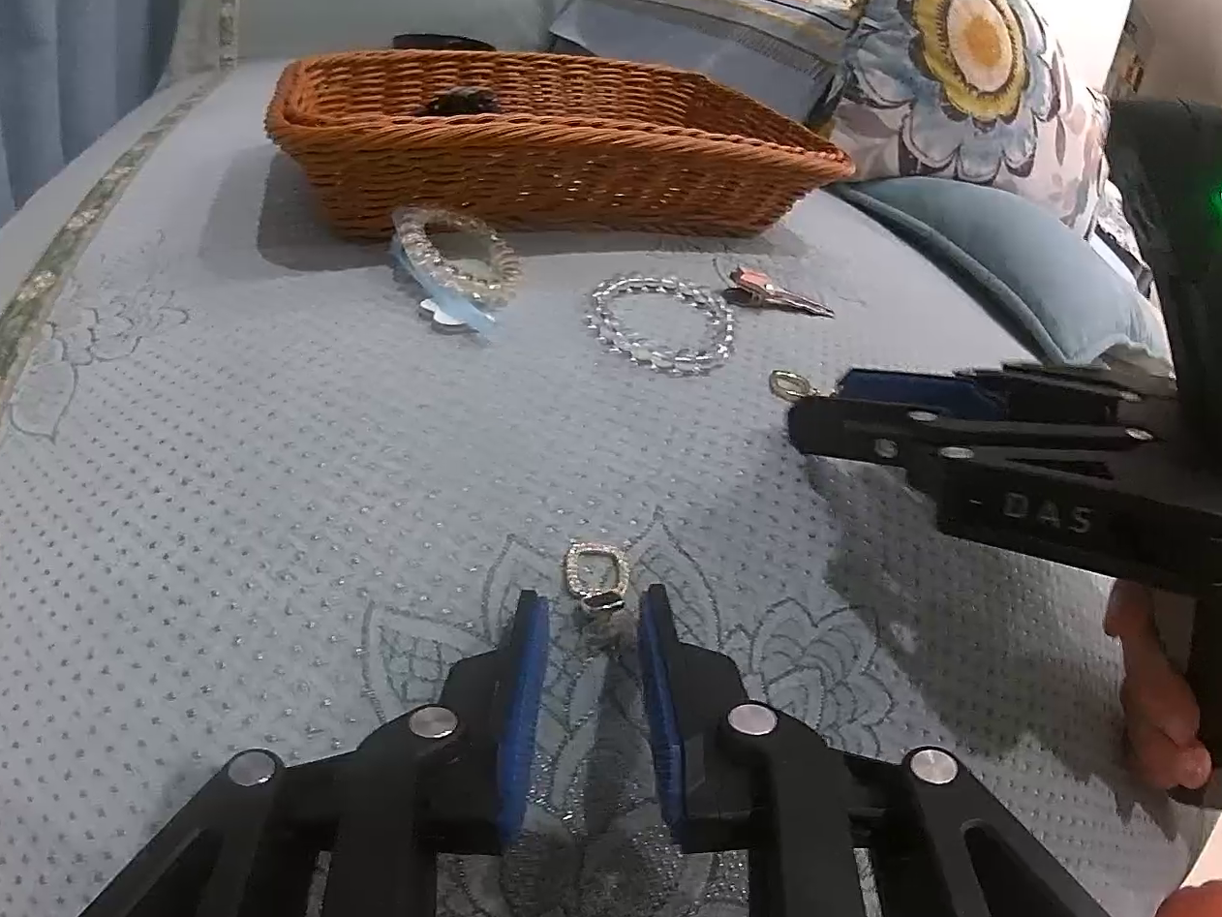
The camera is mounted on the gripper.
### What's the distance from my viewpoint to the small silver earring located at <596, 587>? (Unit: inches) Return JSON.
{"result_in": 5.4}

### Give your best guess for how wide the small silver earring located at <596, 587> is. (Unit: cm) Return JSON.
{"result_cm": 1.5}

